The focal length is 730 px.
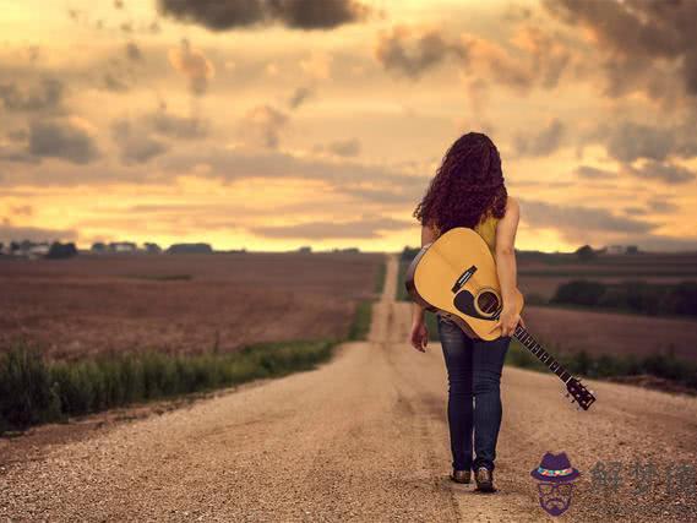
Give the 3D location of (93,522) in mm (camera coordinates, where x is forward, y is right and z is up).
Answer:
(5466, -1911, -1957)

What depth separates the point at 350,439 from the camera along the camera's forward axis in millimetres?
8594

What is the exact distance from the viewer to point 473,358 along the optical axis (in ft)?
19.1

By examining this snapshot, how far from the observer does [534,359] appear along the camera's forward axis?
3285 cm

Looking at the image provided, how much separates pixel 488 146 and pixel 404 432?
438 cm

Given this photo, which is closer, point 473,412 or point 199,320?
point 473,412

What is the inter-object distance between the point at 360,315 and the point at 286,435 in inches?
2235

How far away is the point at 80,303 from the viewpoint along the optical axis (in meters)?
58.7

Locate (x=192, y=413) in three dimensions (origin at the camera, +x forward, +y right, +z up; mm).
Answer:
(12293, -2621, -2559)

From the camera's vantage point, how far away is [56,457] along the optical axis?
822 centimetres

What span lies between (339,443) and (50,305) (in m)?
51.4

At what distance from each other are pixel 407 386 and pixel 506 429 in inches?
264

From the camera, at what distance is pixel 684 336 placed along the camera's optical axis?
4895cm

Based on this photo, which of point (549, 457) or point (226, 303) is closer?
point (549, 457)

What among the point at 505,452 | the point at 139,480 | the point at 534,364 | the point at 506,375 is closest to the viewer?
the point at 139,480

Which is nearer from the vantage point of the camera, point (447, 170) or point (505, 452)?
point (447, 170)

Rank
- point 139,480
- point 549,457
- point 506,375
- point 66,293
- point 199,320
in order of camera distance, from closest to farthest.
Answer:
point 549,457
point 139,480
point 506,375
point 199,320
point 66,293

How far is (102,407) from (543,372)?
59.4 feet

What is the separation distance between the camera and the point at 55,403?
42.3ft

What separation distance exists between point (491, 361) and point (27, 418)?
9.47 m

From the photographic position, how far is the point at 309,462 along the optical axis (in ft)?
23.7

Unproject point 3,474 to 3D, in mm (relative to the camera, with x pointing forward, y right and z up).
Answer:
(7403, -3512, -2167)

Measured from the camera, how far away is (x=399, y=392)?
575 inches
